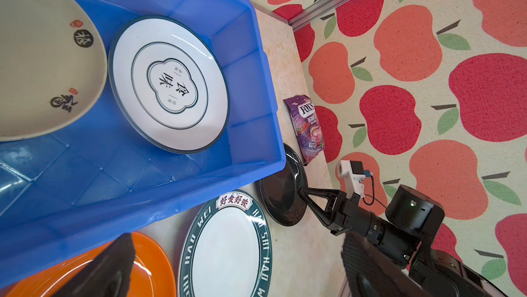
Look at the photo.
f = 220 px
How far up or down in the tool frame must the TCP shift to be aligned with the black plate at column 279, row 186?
down 22.5 cm
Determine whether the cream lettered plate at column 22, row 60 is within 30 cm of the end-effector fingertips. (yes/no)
yes
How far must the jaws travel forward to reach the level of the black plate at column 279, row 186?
27.3 cm
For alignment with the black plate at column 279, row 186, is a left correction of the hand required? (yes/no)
no
